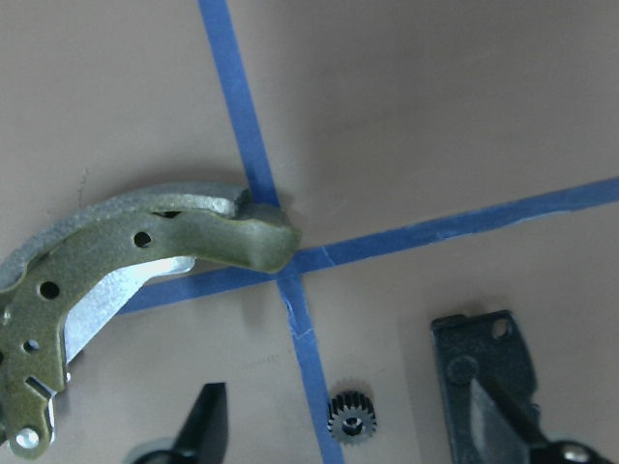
Q: teleop check: sideways distance from claw to the small black toothed bearing gear near (351, 425)?
A: Best guess: 0.5 cm to the right.
Q: how far up or down should you move the gripper, in its own frame, to line up on the small black toothed bearing gear near (351, 425)?
A: 3.2 cm down.
Q: What's the approach-axis offset to the small black toothed bearing gear near (351, 425) from the fingertips?
A: The small black toothed bearing gear near (351, 425) is 3.6 cm ahead.
